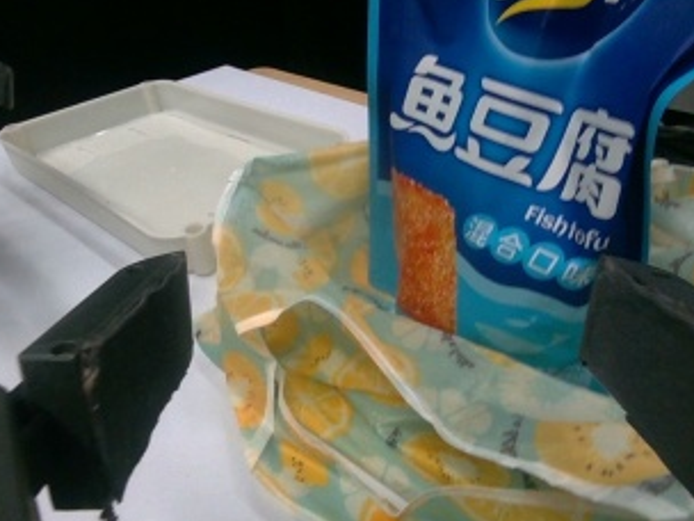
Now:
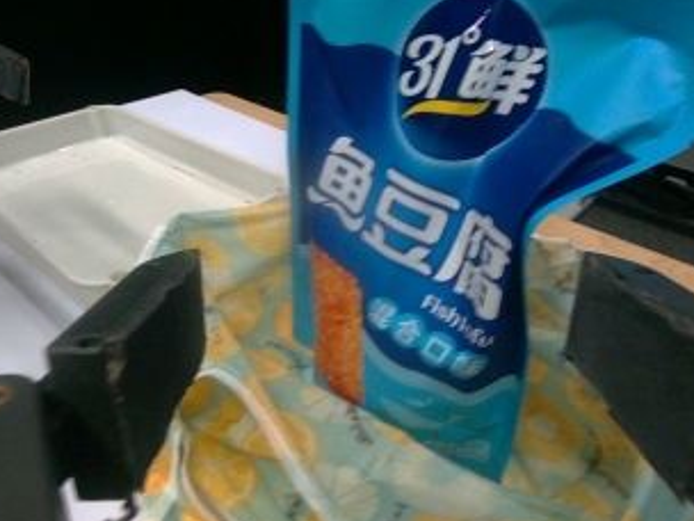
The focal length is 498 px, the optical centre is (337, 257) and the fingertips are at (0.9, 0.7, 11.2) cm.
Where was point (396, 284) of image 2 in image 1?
[494, 198]
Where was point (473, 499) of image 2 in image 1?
[589, 410]
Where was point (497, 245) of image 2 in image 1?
[616, 135]
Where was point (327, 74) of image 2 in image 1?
out of view
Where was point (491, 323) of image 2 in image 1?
[608, 222]
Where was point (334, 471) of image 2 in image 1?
[437, 394]
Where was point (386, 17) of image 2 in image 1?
out of view
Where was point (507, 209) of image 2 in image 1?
[627, 95]
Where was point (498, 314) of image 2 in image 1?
[616, 210]
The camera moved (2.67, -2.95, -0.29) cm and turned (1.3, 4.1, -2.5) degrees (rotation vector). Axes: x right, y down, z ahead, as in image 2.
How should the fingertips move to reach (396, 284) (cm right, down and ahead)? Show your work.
In image 1: (494, 198)
Lens distortion: small
Without the rotation = (494, 198) rotated by (-1.3, -4.1, 2.5) degrees = (457, 216)
Disparity in y = 216 − 284 = -68 px
Pixels from centre = 216 − 257 = -41 px
Depth = (focal length × move down − pixels from centre × move ahead) ÷ disparity = (498 × (-2.95) − (-41) × (-0.29)) ÷ (-68) = (-1469.1 − 11.89) ÷ (-68) = -1480.99 ÷ (-68) = 21.8 cm
Right of the camera = (x − centre x) × depth ÷ focal length = (396 − 337) × 21.8 ÷ 498 = 2.6 cm
Down from the camera = (y − centre y) × depth ÷ focal length = (284 − 257) × 21.8 ÷ 498 = 1.2 cm
Offset = (right, down, depth) − fingertips = (2.6, 1.2, 21.8) − (0.9, 0.7, 11.2) = (1.7, 0.5, 10.6) cm
Between the fingers? no
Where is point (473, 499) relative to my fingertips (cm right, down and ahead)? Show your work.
In image 1: (589, 410)
Lens distortion: small
Without the rotation = (589, 410) rotated by (-1.3, -4.1, 2.5) degrees = (541, 427)
Disparity in y = 427 − 499 = -72 px
Pixels from centre = 427 − 257 = 170 px
Depth = (focal length × move down − pixels from centre × move ahead) ÷ disparity = (498 × (-2.95) − 170 × (-0.29)) ÷ (-72) = (-1469.1 − (-49.3)) ÷ (-72) = -1419.8 ÷ (-72) = 19.7 cm
Right of the camera = (x − centre x) × depth ÷ focal length = (473 − 337) × 19.7 ÷ 498 = 5.4 cm
Down from the camera = (y − centre y) × depth ÷ focal length = (499 − 257) × 19.7 ÷ 498 = 9.6 cm
Offset = (right, down, depth) − fingertips = (5.4, 9.6, 19.7) − (0.9, 0.7, 11.2) = (4.5, 8.9, 8.5) cm
Between the fingers? no
